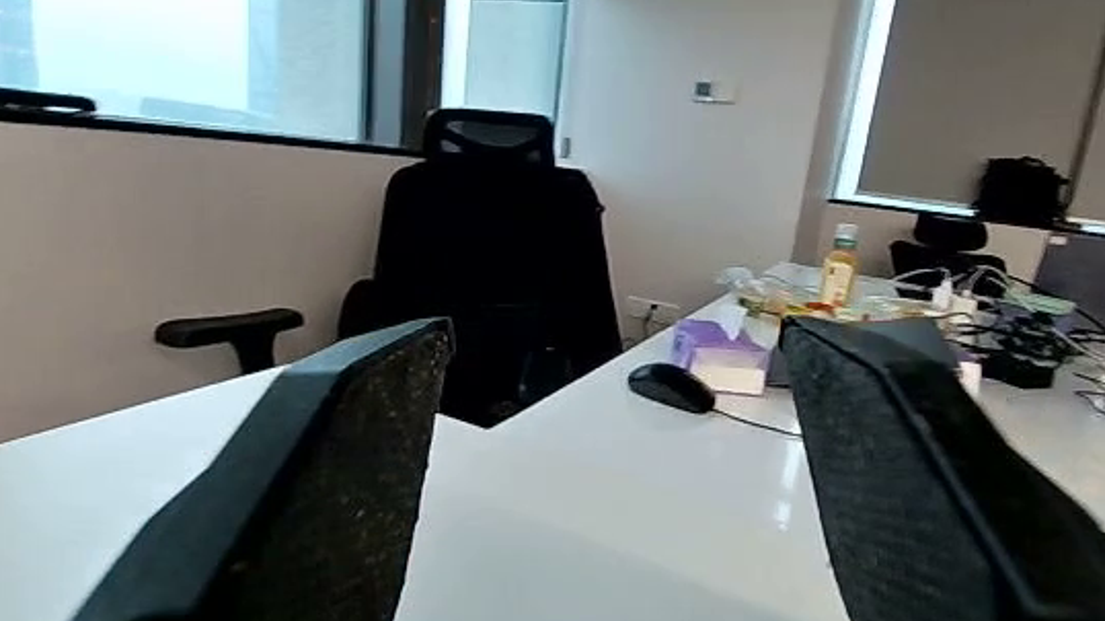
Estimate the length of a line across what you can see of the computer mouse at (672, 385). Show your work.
Actual size ≈ 9.5 cm
Edge pixels: (632, 372), (714, 399)
Size in the image = √((714 - 632)² + (399 - 372)²) = 86 px
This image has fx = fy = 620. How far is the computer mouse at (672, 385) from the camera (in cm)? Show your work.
Distance from the camera = focal length · actual size / size in the image = 620 · 9.5 / 86 = 68.5 cm
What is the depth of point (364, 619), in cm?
7.2
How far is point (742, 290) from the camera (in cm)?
121.0
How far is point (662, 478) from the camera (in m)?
0.53
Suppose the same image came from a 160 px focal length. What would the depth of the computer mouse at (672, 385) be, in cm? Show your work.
Distance from the camera = focal length · actual size / size in the image = 160 · 9.5 / 86 = 17.7 cm
